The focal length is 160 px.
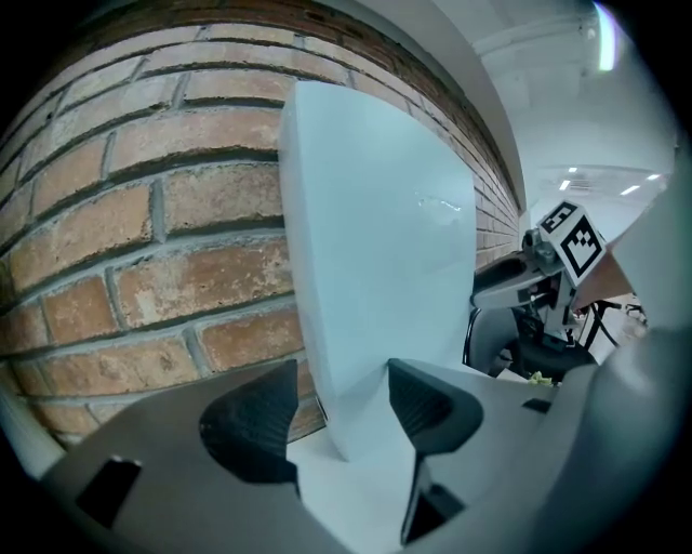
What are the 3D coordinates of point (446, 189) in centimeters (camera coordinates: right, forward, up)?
(8.8, 12.2, 7.7)

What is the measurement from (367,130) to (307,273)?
97 millimetres

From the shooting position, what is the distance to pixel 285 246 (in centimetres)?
13.2

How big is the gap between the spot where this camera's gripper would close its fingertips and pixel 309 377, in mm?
87

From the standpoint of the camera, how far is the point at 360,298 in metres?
0.094

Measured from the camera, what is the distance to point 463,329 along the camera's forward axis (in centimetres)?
15.9

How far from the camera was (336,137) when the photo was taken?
7.5cm

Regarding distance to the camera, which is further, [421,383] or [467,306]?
[467,306]

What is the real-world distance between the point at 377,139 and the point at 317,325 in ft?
0.402

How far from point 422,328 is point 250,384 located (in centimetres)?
12.0

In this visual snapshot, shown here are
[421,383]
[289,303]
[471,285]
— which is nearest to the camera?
[421,383]

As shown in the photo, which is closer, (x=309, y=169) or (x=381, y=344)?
(x=309, y=169)

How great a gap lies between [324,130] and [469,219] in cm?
16.3

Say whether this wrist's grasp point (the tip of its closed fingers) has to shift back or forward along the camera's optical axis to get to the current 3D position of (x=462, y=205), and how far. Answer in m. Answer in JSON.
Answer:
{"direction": "forward", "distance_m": 0.026}

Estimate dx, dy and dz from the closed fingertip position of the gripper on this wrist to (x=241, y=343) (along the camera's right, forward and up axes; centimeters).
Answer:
(-9.7, 1.0, -0.3)

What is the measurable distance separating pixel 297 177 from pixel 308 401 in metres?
0.214

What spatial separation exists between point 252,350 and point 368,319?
0.107 meters

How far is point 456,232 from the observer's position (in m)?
0.133

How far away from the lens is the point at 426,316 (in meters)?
0.121

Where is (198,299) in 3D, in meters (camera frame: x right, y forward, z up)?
(-0.113, 0.099, -0.017)

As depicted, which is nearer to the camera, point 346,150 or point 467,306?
point 346,150

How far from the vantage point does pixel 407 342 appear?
11.4 cm

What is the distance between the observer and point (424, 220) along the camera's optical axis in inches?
4.39

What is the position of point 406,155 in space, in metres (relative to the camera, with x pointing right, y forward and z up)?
(0.043, 0.099, 0.089)

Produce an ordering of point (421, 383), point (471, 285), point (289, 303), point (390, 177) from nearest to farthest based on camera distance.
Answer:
point (421, 383)
point (390, 177)
point (289, 303)
point (471, 285)

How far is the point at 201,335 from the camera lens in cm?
10.2

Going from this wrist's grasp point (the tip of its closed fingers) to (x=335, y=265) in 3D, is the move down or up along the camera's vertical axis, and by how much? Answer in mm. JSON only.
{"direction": "up", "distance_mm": 59}
